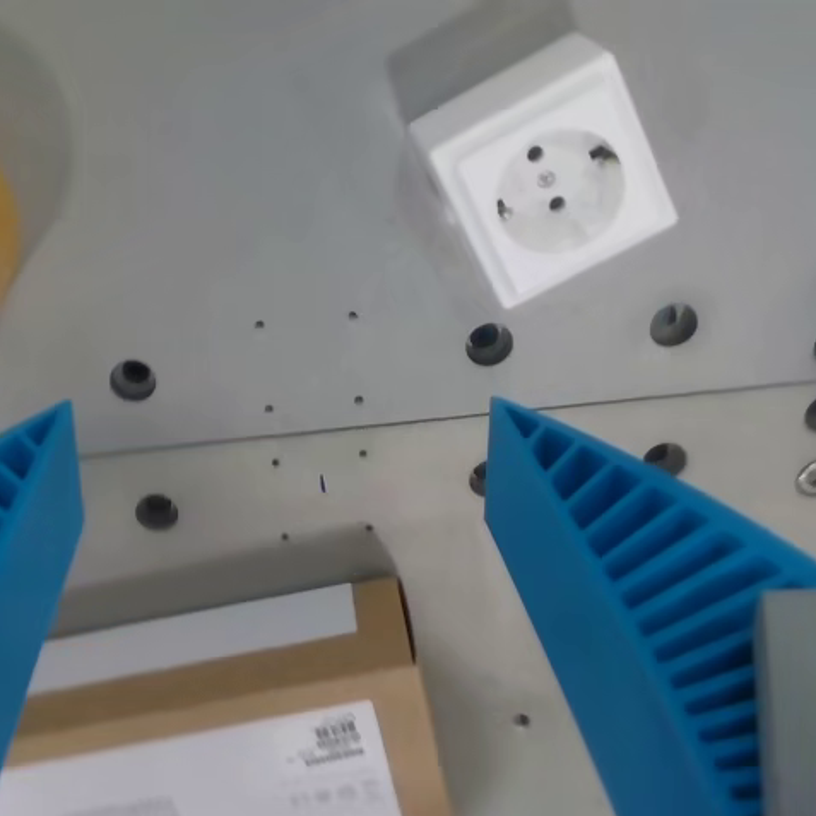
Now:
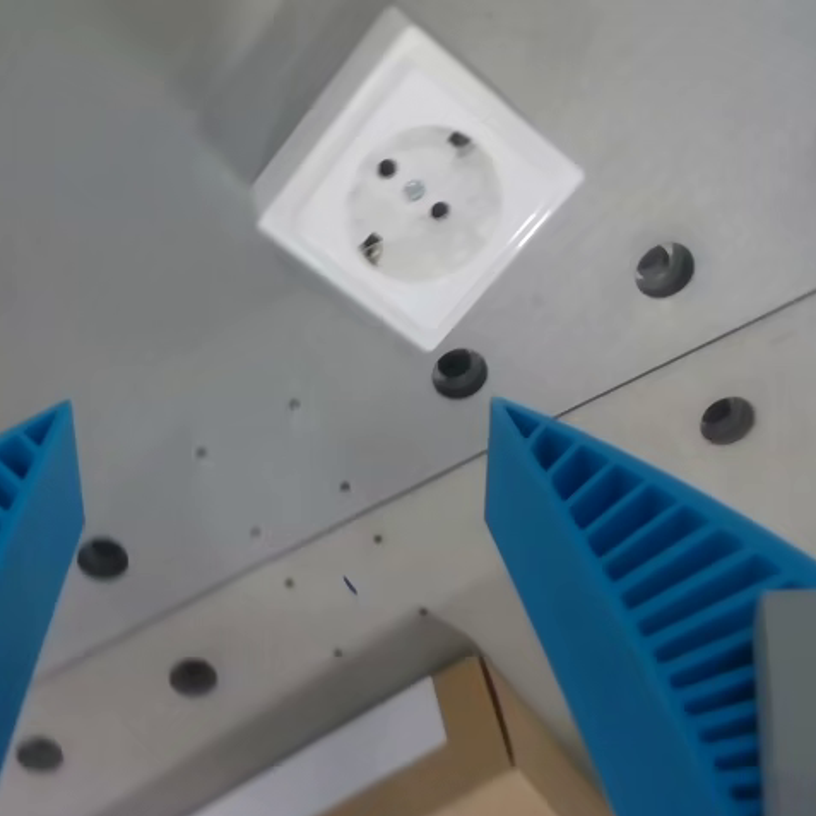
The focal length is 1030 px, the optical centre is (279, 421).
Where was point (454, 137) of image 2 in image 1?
[596, 151]
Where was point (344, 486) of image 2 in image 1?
[358, 400]
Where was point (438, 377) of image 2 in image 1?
[469, 342]
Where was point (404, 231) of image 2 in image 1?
[525, 208]
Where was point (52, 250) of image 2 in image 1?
[223, 104]
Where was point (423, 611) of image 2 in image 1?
[369, 527]
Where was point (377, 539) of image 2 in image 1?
[362, 454]
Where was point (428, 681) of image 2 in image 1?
[347, 586]
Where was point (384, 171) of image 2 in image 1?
[531, 155]
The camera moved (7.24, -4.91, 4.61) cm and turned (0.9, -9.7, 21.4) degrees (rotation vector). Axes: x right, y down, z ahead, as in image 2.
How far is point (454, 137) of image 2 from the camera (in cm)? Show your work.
Same point in image 1: (596, 151)
Lens distortion: small
Without the rotation = (596, 151) rotated by (-0.9, 9.7, -21.4) degrees = (665, 17)
Disparity in x = 665 - 454 = 211 px
Pixels from centre = 665 - 279 = 386 px
Depth = (focal length × move right - pixels from centre × move ahead) / disparity = (1030 × 7.24 - 386 × 4.61) / 211 = (7457.2 - 1779.46) / 211 = 5677.74 / 211 = 26.9 cm
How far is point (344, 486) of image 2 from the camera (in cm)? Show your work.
Same point in image 1: (358, 400)
Lens distortion: small
Without the rotation = (358, 400) rotated by (-0.9, 9.7, -21.4) degrees = (523, 355)
Disparity in x = 523 - 344 = 179 px
Pixels from centre = 523 - 279 = 244 px
Depth = (focal length × move right - pixels from centre × move ahead) / disparity = (1030 × 7.24 - 244 × 4.61) / 179 = (7457.2 - 1124.84) / 179 = 6332.36 / 179 = 35.4 cm
